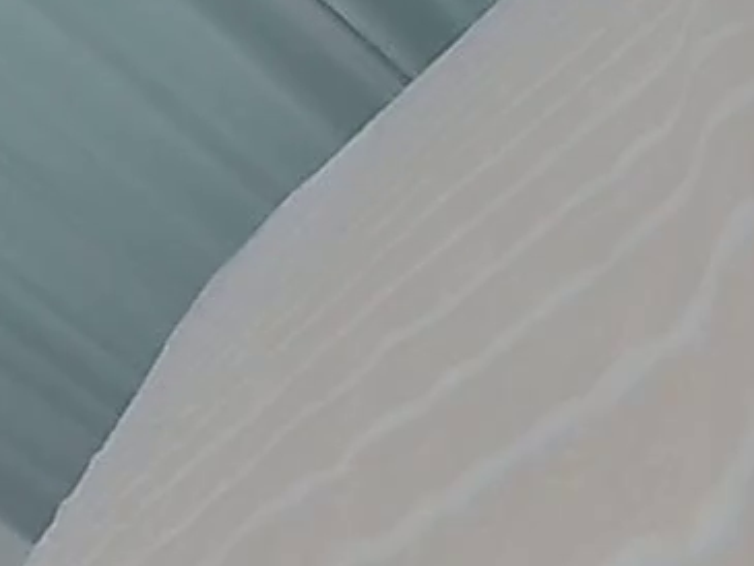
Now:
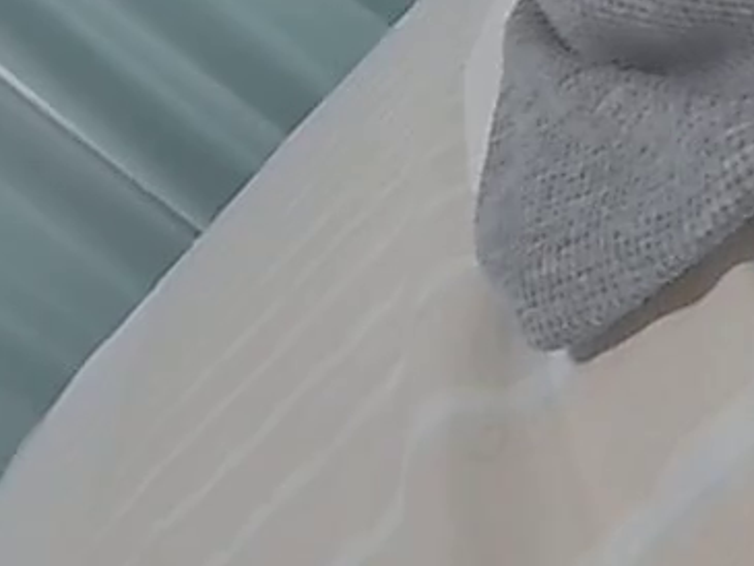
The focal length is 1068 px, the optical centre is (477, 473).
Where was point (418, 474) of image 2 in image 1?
[722, 280]
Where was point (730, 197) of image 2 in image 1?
out of view
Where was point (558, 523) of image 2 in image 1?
out of view
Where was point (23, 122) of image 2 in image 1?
out of view
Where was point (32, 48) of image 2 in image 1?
out of view
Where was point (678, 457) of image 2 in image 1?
out of view
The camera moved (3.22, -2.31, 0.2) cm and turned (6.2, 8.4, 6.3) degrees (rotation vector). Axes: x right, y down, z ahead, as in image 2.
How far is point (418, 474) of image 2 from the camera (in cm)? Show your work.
Match in image 1: (722, 280)
Lens distortion: small
With the camera's turn undone = (722, 280) rotated by (-6.2, -8.4, -6.3) degrees = (544, 384)
Parallax in x = 544 - 418 = 126 px
Pixels from centre = 544 - 477 = 67 px
Depth = (focal length * move right - pixels from centre * move ahead) / parallax = (1068 * 3.22 - 67 * 0.2) / 126 = (3438.96 - 13.4) / 126 = 3425.56 / 126 = 27.2 cm
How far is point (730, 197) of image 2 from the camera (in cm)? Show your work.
Match in image 1: out of view, so can't triangulate
Estimated depth ≈ 18.3 cm
